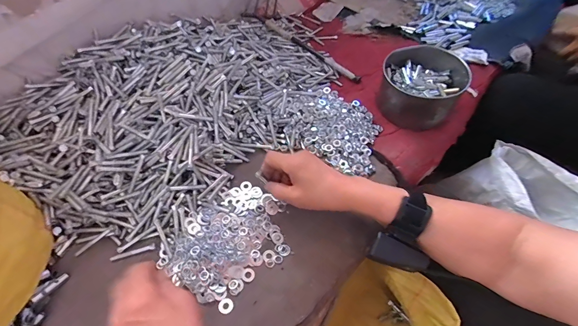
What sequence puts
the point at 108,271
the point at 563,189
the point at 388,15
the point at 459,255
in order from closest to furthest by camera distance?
the point at 459,255 < the point at 108,271 < the point at 563,189 < the point at 388,15

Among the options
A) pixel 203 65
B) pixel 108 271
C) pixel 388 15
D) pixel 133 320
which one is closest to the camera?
pixel 133 320

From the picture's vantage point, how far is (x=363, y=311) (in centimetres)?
50.5

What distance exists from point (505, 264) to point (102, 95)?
594 millimetres

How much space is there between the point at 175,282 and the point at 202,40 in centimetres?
42.0

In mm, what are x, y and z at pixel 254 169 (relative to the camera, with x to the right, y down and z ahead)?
(-58, 10, 504)

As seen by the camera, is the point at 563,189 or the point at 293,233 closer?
the point at 293,233

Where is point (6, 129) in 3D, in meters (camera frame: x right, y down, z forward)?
(-0.419, -0.050, 0.448)

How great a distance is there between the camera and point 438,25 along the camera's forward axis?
2.388ft

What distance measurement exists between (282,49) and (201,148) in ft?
1.073

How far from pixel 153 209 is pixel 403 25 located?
70.2 centimetres

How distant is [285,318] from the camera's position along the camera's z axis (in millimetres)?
367

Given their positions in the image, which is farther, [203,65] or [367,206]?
[203,65]

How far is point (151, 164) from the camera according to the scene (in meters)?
0.456

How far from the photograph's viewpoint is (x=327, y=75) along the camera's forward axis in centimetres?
63.5

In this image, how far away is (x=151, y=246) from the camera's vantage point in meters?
0.413

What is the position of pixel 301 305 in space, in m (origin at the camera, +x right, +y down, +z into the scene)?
(0.016, 0.179, 0.379)

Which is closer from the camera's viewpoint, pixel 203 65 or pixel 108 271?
pixel 108 271

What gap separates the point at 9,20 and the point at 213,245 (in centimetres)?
43.3

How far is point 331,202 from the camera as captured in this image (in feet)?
1.238

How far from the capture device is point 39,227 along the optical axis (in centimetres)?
39.0

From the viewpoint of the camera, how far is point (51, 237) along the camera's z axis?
0.403m

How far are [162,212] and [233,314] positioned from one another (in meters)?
0.174
